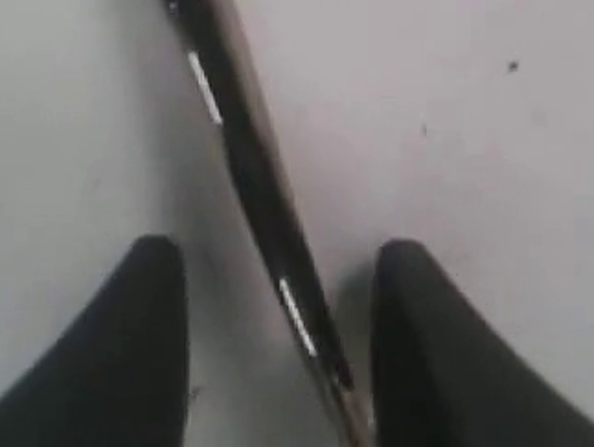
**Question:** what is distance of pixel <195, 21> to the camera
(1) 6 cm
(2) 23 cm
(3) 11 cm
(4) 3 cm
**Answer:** (3) 11 cm

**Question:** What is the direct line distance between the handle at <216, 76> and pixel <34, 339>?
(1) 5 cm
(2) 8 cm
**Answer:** (1) 5 cm

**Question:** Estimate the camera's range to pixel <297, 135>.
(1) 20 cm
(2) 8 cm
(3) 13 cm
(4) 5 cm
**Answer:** (3) 13 cm

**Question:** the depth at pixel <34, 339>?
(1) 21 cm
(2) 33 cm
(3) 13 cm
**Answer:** (3) 13 cm

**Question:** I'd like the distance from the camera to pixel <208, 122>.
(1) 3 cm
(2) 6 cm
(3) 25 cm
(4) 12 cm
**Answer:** (4) 12 cm

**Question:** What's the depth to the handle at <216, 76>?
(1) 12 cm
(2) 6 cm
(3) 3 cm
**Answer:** (1) 12 cm

